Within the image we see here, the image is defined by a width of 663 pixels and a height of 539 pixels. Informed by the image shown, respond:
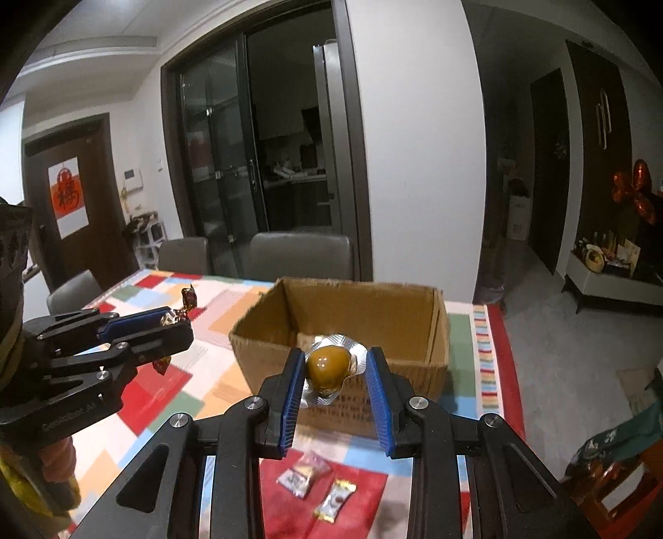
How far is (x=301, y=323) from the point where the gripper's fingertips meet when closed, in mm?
293

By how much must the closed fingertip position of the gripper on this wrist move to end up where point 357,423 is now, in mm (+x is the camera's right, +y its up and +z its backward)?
(25, -127, -144)

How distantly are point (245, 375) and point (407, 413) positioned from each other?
0.866ft

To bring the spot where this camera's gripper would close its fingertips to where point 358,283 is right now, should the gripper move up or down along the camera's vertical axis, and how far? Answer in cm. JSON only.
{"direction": "up", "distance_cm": 3.9}

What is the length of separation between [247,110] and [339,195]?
85.1cm

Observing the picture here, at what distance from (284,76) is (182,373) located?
392.0cm

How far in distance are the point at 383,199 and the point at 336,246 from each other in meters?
0.685

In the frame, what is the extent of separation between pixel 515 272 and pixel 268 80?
4.067 metres

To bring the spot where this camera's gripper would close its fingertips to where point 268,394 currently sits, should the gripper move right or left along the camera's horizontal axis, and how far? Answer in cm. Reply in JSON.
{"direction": "left", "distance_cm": 2.6}

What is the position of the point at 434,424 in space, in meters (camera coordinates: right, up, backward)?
(0.031, -0.043, -0.066)

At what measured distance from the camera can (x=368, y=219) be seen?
4.345ft

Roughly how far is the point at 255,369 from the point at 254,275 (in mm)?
564

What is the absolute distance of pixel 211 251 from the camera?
200.6 cm

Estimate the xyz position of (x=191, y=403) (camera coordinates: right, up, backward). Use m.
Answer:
(-0.247, -0.202, -0.353)

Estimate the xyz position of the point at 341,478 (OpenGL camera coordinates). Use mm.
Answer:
(6, -232, -245)

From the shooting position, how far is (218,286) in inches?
28.78

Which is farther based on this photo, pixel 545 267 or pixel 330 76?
pixel 545 267

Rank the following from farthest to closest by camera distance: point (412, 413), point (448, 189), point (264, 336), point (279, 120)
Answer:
point (279, 120), point (448, 189), point (264, 336), point (412, 413)

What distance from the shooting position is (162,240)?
1.917m

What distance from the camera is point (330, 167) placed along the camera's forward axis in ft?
4.900

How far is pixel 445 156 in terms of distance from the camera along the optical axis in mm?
1014

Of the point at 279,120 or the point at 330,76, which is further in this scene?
the point at 279,120

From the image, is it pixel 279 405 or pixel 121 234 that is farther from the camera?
pixel 121 234

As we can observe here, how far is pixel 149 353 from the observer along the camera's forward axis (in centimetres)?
10.8

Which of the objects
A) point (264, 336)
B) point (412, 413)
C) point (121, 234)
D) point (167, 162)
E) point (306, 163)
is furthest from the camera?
point (306, 163)

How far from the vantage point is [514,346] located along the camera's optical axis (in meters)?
1.276

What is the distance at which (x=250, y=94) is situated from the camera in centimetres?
124.6
